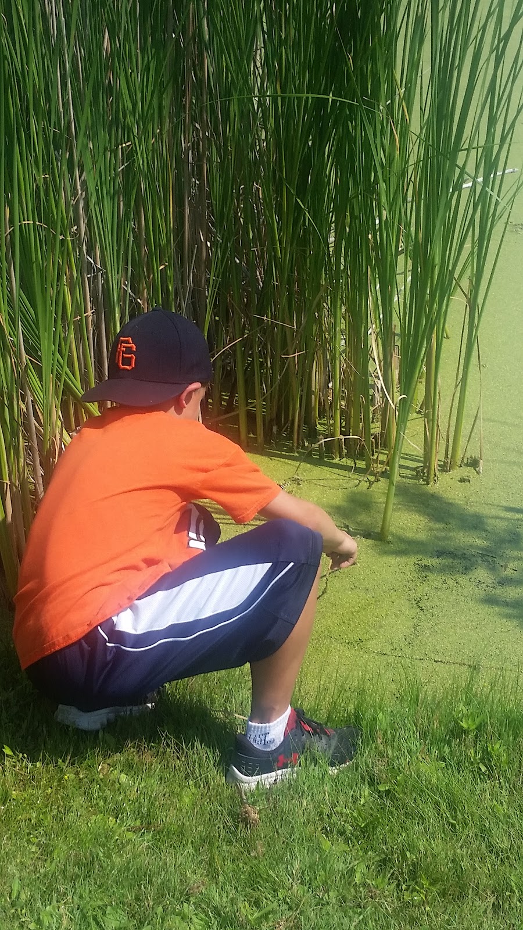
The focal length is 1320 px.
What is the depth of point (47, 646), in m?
2.206
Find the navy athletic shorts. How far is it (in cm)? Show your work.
Location: (192, 616)
Opposite edges: (49, 697), (320, 543)
Size in pixels = sqrt((320 - 49)**2 + (697 - 543)**2) = 312 px
Actual size ~ 53.0 cm
Depth = focal length * actual size / size in pixels = 1320 * 53.0 / 312 = 224.2 cm
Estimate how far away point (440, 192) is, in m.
2.822
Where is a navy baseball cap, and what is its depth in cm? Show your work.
Location: (154, 360)
Opposite edges: (83, 400), (201, 332)
Size in pixels = sqrt((201 - 83)**2 + (400 - 332)**2) = 136 px
Actual size ~ 24.0 cm
Depth = focal length * actual size / size in pixels = 1320 * 24.0 / 136 = 232.9 cm
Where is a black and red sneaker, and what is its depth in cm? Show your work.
Location: (292, 751)
Opposite edges: (227, 772), (359, 731)
Size in pixels = sqrt((359 - 227)**2 + (772 - 731)**2) = 138 px
Actual size ~ 24.9 cm
Depth = focal length * actual size / size in pixels = 1320 * 24.9 / 138 = 238.2 cm
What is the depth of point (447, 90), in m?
2.714
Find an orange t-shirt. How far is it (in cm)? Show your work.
Location: (121, 520)
Opposite edges: (13, 630), (214, 432)
Size in pixels = sqrt((214 - 13)**2 + (630 - 432)**2) = 282 px
Actual size ~ 47.9 cm
Depth = focal length * actual size / size in pixels = 1320 * 47.9 / 282 = 224.2 cm
